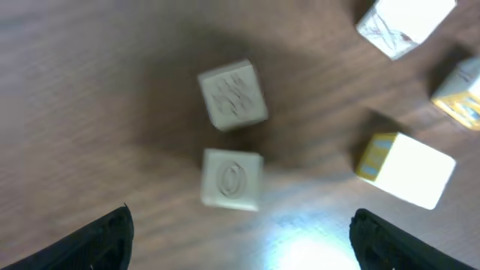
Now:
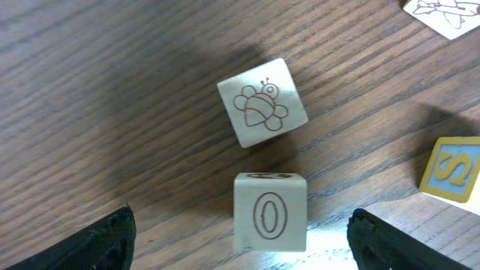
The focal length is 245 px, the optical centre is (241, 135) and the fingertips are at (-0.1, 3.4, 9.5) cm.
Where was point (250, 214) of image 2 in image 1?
[215, 177]
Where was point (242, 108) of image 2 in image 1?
[218, 98]
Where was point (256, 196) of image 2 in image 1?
[222, 164]
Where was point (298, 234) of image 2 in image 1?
[253, 196]
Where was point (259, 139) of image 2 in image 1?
[230, 123]
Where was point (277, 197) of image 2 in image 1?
[237, 166]
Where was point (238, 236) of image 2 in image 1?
[205, 192]
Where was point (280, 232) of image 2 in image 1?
[237, 192]
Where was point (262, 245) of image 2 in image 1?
[222, 200]
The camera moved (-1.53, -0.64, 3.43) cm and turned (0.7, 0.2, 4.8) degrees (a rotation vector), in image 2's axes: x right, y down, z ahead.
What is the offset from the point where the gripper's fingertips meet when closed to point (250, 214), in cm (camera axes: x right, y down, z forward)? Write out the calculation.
Same point in image 1: (215, 177)
Lens distortion: small
Without the rotation = (215, 177) rotated by (-0.7, -0.2, -4.8) degrees = (218, 182)
Shift in x = 218 - 250 = -32 px
Pixels from centre = 218 - 241 = -23 px
Depth = (focal length * move right - pixels from centre * move ahead) / shift = (245 * (-1.53) - (-23) * 3.43) / (-32) = (-374.85 - (-78.89)) / (-32) = -295.96 / (-32) = 9.2 cm
Right of the camera = (x - centre x) * depth / focal length = (250 - 241) * 9.2 / 245 = 0.3 cm
Down from the camera = (y - centre y) * depth / focal length = (214 - 135) * 9.2 / 245 = 3.0 cm
From the fingertips = (right, down, depth) - fingertips = (0.3, 3.0, 9.2) - (-0.1, 3.4, 9.5) = (0.4, -0.4, -0.3) cm
If I closed now, would that point be between the fingertips? yes
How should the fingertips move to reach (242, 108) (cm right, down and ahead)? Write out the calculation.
Same point in image 1: (218, 98)
Lens distortion: small
Without the rotation = (218, 98) rotated by (-0.7, -0.2, -4.8) degrees = (214, 103)
Shift in x = 214 - 242 = -28 px
Pixels from centre = 214 - 241 = -27 px
Depth = (focal length * move right - pixels from centre * move ahead) / shift = (245 * (-1.53) - (-27) * 3.43) / (-28) = (-374.85 - (-92.61)) / (-28) = -282.24 / (-28) = 10.1 cm
Right of the camera = (x - centre x) * depth / focal length = (242 - 241) * 10.1 / 245 = 0.0 cm
Down from the camera = (y - centre y) * depth / focal length = (108 - 135) * 10.1 / 245 = -1.1 cm
From the fingertips = (right, down, depth) - fingertips = (0.0, -1.1, 10.1) - (-0.1, 3.4, 9.5) = (0.1, -4.5, 0.6) cm
If I closed now, would that point be between the fingertips? no
